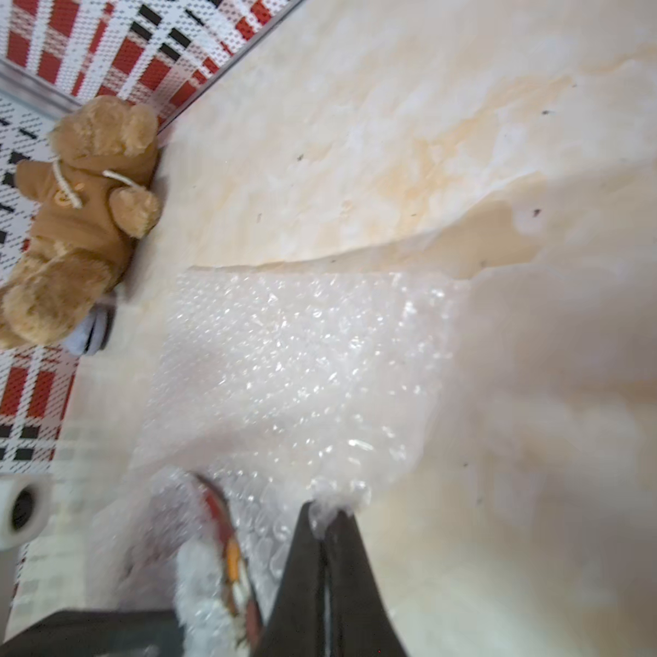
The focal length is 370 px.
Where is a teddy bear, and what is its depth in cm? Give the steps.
Position in the image: (98, 211)
Opposite edges: (39, 344), (116, 98)
Apparent size = √((116 - 39)² + (344 - 98)²) = 258 px
Actual size ≈ 28.4 cm
Depth = focal length × actual size / apparent size = 370 × 28.4 / 258 = 40.7 cm
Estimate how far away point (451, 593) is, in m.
0.115
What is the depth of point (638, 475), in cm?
9.1
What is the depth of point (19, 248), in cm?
56.1
